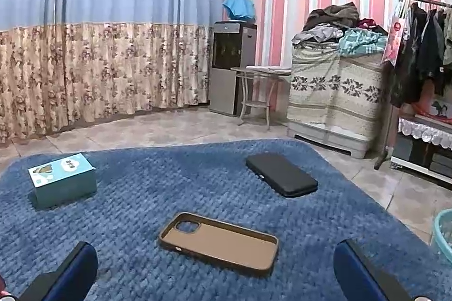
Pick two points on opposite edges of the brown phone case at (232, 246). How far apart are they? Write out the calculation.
Physical size ≈ 15.5 cm
Edge pixels: (164, 227), (276, 258)
Size in the image = √((276 − 164)² + (258 − 227)²) = 116 px
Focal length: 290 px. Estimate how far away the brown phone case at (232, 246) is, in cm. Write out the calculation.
Depth = focal length × physical size ÷ size in the image = 290 × 15.5 ÷ 116 = 38.8 cm
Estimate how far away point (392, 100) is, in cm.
172.0
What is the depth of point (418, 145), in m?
1.780
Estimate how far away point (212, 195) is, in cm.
48.5
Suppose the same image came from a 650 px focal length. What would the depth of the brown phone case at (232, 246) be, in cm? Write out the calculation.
Depth = focal length × physical size ÷ size in the image = 650 × 15.5 ÷ 116 = 86.9 cm
